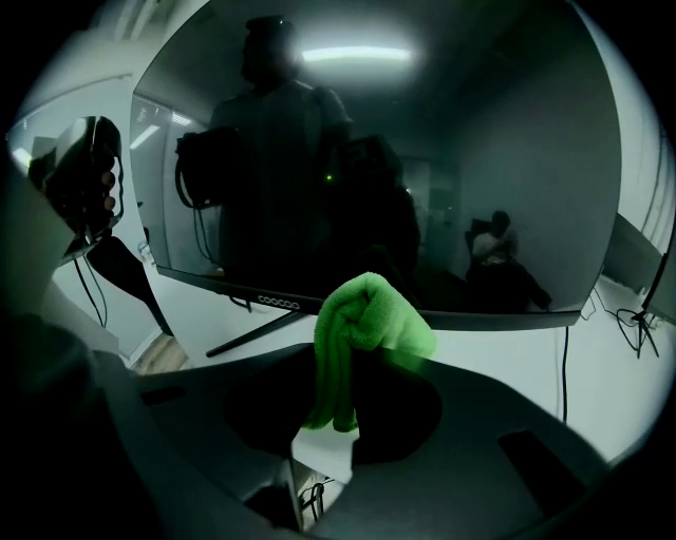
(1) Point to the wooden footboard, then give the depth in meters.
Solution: No wooden footboard visible
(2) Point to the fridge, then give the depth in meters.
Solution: Not in this picture
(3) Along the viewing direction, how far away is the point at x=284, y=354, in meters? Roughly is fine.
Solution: 0.08 metres
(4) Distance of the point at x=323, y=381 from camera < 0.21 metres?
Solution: Yes
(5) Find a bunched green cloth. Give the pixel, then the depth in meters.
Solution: x=364, y=327, 0.10 metres
